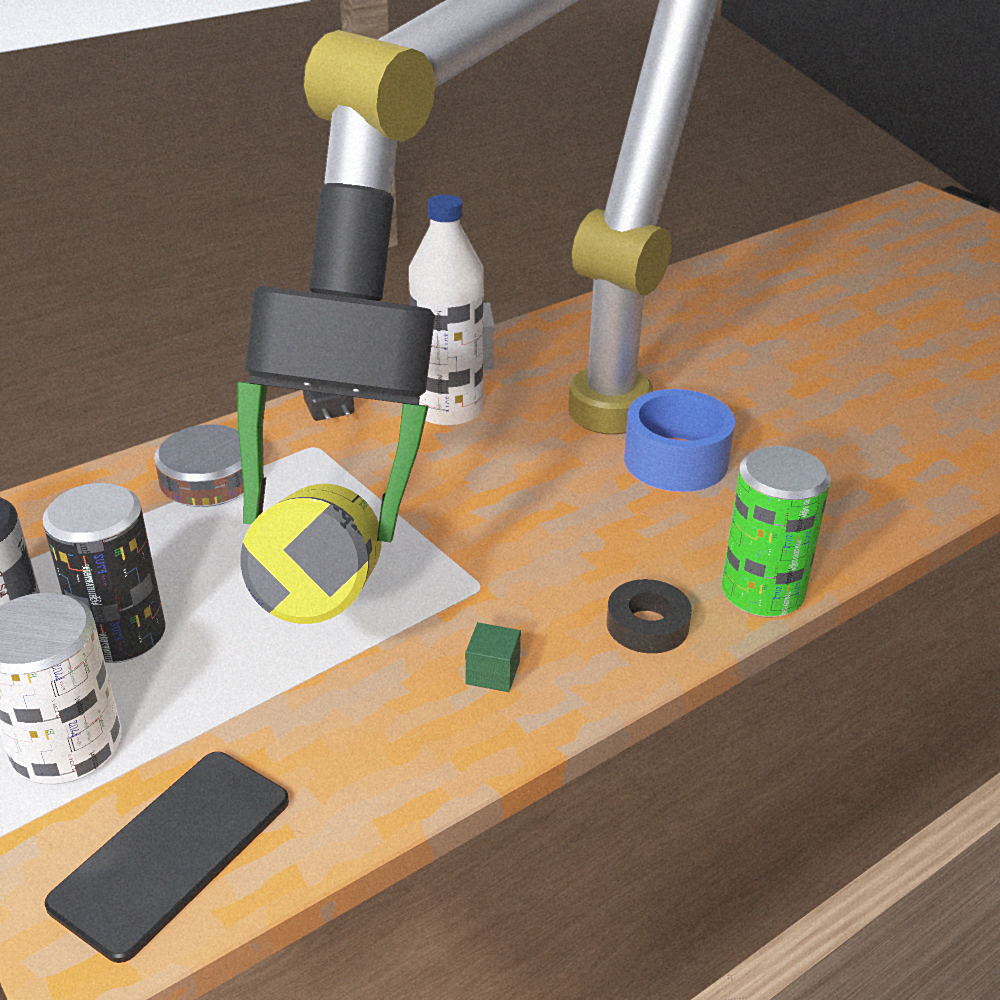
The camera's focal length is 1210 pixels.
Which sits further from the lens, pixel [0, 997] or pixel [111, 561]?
Pixel [0, 997]
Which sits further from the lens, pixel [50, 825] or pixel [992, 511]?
Pixel [992, 511]
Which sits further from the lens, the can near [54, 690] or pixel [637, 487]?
Pixel [637, 487]
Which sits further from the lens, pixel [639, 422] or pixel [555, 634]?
Pixel [639, 422]
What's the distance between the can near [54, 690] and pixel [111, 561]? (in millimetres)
114 mm
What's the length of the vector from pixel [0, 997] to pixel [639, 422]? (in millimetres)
1195 mm
